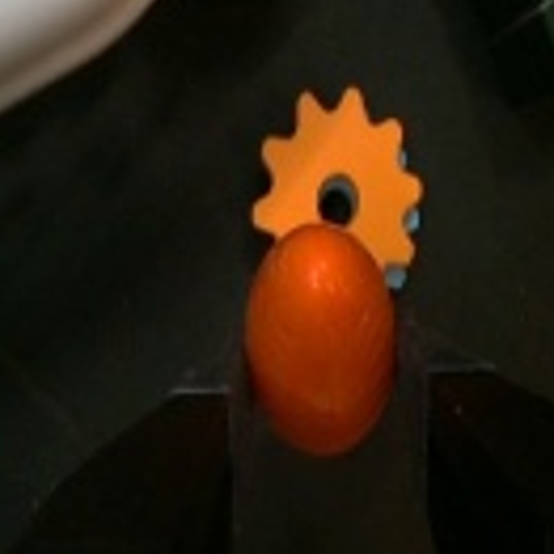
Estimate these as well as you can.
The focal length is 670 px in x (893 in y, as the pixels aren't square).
**Question:** Estimate the distance between the camera and the point at (x=378, y=183). I need it in millimetres. Roughly is fine. Format: JSON
**Answer:** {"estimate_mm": 196}

**Question:** Distance between the point at (x=391, y=446) and the point at (x=331, y=86) please
I need it in millimetres. Roughly is fine. Format: JSON
**Answer:** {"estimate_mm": 89}

**Question:** Distance of the point at (x=391, y=446) from the lens? I need it in millimetres. Roughly is fine. Format: JSON
**Answer:** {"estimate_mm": 215}

**Question:** Need depth of the point at (x=226, y=141) from the camera. I need it in millimetres. Roughly is fine. Format: JSON
**Answer:** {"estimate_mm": 210}

**Question:** Guess how far the point at (x=327, y=488) is from the lens. I need it in millimetres. Roughly is fine. Format: JSON
**Answer:** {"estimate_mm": 214}

**Question:** Give the depth of the point at (x=365, y=90) relative to the camera. I need it in millimetres. Roughly is fine. Format: JSON
**Answer:** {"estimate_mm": 212}

